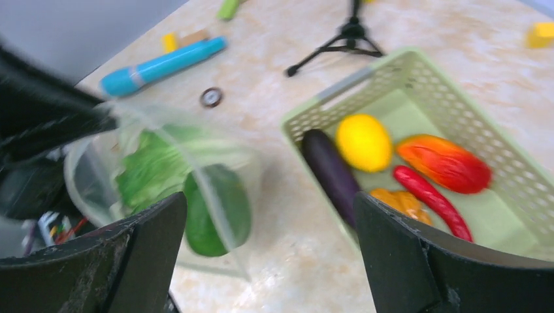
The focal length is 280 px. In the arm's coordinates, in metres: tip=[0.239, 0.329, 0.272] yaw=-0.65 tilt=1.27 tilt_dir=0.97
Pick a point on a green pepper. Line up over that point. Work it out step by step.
Green pepper: at (202, 238)
Where the gripper would land: (304, 245)
Gap right in the image ~ -0.088 m
Gap up in the image ~ -0.004 m
Image right, in the arm's axes = (cos(yaw), sin(yaw)) = (cos(-0.65), sin(-0.65)) = (0.796, -0.605)
Image up, in the arm's axes = (-sin(yaw), cos(yaw)) = (0.605, 0.796)
Move = gap right * image right + gap up * image up = -0.088 * (0.796, -0.605) + (-0.004) * (0.605, 0.796) = (-0.072, 0.050) m
Goal = tip + move = (0.239, 0.329) + (-0.072, 0.050) = (0.167, 0.379) m
Length of the move = sqrt((-0.072)**2 + 0.050**2) = 0.088 m
Lined up before moving (within 0.02 m)? 0.088 >= 0.02, so no
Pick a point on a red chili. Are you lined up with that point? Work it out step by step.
Red chili: at (410, 179)
Where the gripper would land: (304, 245)
Gap right in the image ~ 0.142 m
Gap up in the image ~ 0.076 m
Image right, in the arm's axes = (cos(yaw), sin(yaw)) = (cos(-0.65), sin(-0.65)) = (0.796, -0.605)
Image up, in the arm's axes = (-sin(yaw), cos(yaw)) = (0.605, 0.796)
Move = gap right * image right + gap up * image up = 0.142 * (0.796, -0.605) + 0.076 * (0.605, 0.796) = (0.159, -0.025) m
Goal = tip + move = (0.239, 0.329) + (0.159, -0.025) = (0.398, 0.304) m
Length of the move = sqrt(0.159**2 + (-0.025)**2) = 0.161 m
Lined up (within 0.02 m)? 0.161 >= 0.02, so no
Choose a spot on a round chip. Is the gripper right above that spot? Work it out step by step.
Round chip: at (212, 96)
Where the gripper would land: (304, 245)
Gap right in the image ~ -0.149 m
Gap up in the image ~ 0.252 m
Image right, in the arm's axes = (cos(yaw), sin(yaw)) = (cos(-0.65), sin(-0.65)) = (0.796, -0.605)
Image up, in the arm's axes = (-sin(yaw), cos(yaw)) = (0.605, 0.796)
Move = gap right * image right + gap up * image up = -0.149 * (0.796, -0.605) + 0.252 * (0.605, 0.796) = (0.034, 0.291) m
Goal = tip + move = (0.239, 0.329) + (0.034, 0.291) = (0.273, 0.620) m
Length of the move = sqrt(0.034**2 + 0.291**2) = 0.293 m
Lined up (within 0.02 m)? 0.293 >= 0.02, so no
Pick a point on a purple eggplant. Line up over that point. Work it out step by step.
Purple eggplant: at (329, 167)
Where the gripper would land: (304, 245)
Gap right in the image ~ 0.040 m
Gap up in the image ~ 0.092 m
Image right, in the arm's axes = (cos(yaw), sin(yaw)) = (cos(-0.65), sin(-0.65)) = (0.796, -0.605)
Image up, in the arm's axes = (-sin(yaw), cos(yaw)) = (0.605, 0.796)
Move = gap right * image right + gap up * image up = 0.040 * (0.796, -0.605) + 0.092 * (0.605, 0.796) = (0.087, 0.049) m
Goal = tip + move = (0.239, 0.329) + (0.087, 0.049) = (0.326, 0.378) m
Length of the move = sqrt(0.087**2 + 0.049**2) = 0.100 m
Lined up before moving (within 0.02 m)? 0.100 >= 0.02, so no
